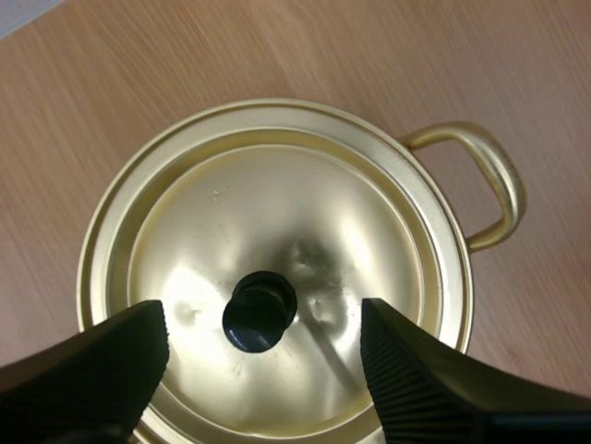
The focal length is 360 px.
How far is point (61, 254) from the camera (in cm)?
22.8
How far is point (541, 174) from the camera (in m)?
0.210
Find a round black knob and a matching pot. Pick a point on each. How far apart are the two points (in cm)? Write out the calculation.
Round black knob: pixel (260, 312), depth ≈ 12.5 cm
Matching pot: pixel (507, 185), depth ≈ 12.7 cm
Offset in the image plane ≈ 9.8 cm
Depth offset = 12.7 − 12.5 = 0.2 cm
Straight-line distance = √(offset in the image plane² + depth offset²) = √(9.8² + 0.2²) = 9.8 cm
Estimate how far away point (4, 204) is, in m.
0.229
